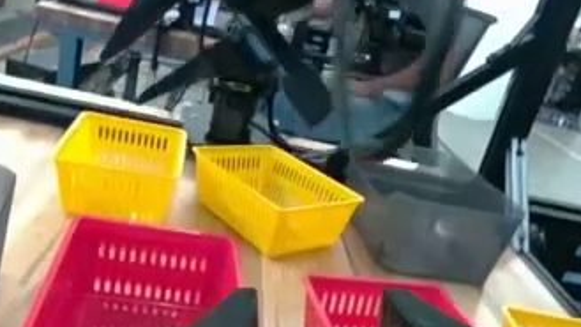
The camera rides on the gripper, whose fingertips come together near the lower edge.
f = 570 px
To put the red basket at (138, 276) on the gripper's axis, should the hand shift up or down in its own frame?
down
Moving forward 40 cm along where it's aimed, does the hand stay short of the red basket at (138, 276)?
no
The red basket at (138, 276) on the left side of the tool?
yes
